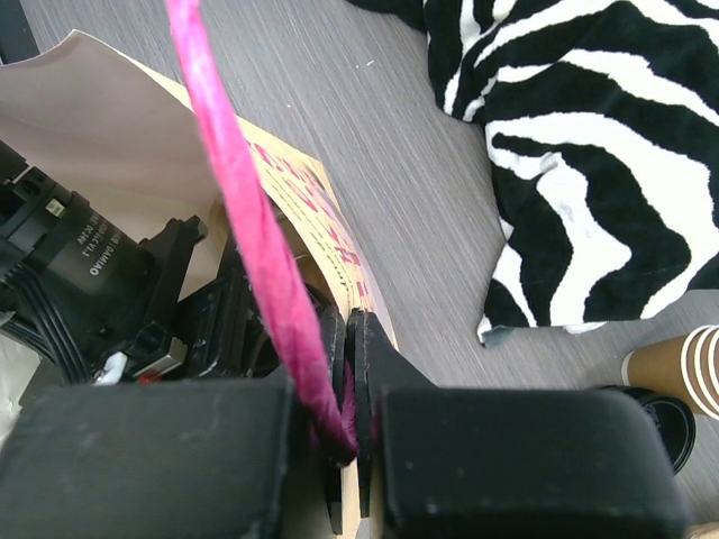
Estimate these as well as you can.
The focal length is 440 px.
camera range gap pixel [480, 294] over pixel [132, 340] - 32 cm
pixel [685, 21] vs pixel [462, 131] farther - pixel [462, 131]
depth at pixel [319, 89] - 50 cm
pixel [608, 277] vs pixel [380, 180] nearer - pixel [608, 277]
